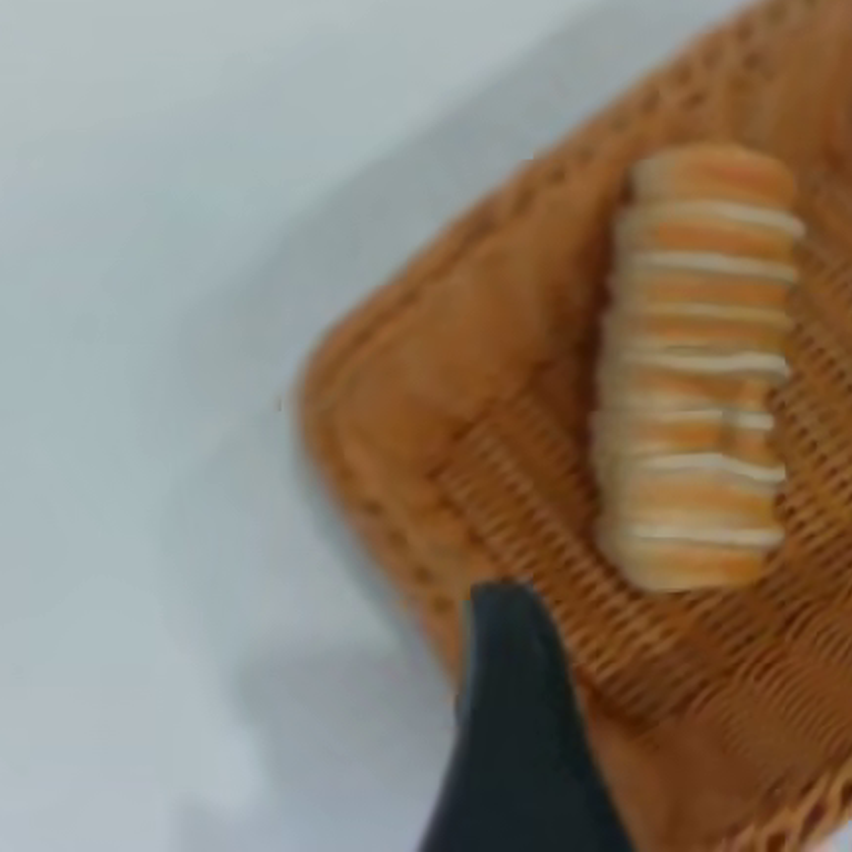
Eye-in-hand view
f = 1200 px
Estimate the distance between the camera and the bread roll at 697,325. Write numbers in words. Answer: Thirty-nine centimetres.
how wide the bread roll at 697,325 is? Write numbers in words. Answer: Six centimetres.
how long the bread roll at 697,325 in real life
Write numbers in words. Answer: Fifteen centimetres.
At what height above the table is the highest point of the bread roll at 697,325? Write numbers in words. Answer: Nine centimetres.
